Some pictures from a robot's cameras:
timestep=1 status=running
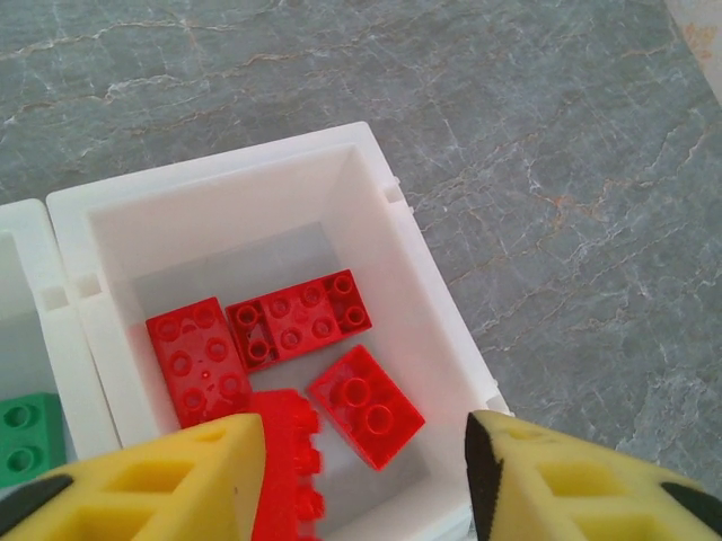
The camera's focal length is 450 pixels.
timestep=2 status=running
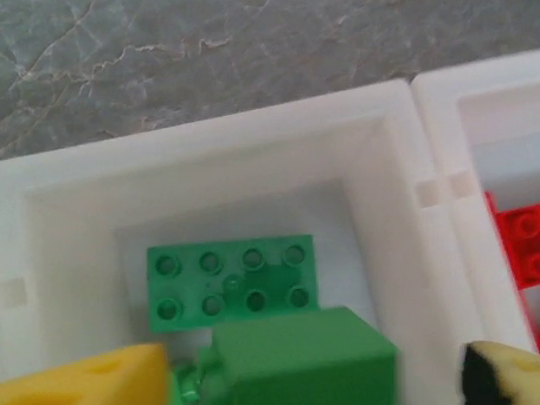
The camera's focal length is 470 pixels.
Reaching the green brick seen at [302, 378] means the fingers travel 0.1 cm to the left, 0.1 cm down and 0.2 cm back.
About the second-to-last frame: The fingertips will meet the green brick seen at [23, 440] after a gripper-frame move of 12.8 cm to the left, 5.8 cm down and 5.1 cm forward.
